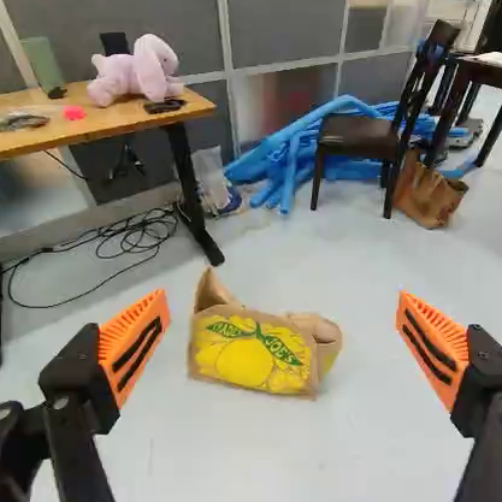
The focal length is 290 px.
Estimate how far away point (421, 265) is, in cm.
139.5
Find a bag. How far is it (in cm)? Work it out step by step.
Position in the image: (427, 196)
Endpoints: (408, 216), (438, 172)
Size in the image = √((438 − 408)² + (216 − 172)²) = 53 px
True size ≈ 29.3 cm
Depth = focal length × true size ÷ size in the image = 290 × 29.3 ÷ 53 = 160.3 cm
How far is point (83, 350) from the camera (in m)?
0.12
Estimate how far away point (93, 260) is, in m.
1.41
